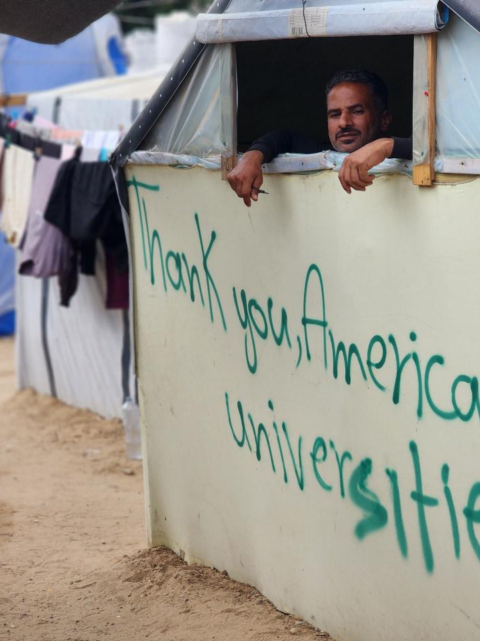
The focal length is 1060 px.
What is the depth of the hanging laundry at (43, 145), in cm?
875.8
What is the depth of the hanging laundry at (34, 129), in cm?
901.6
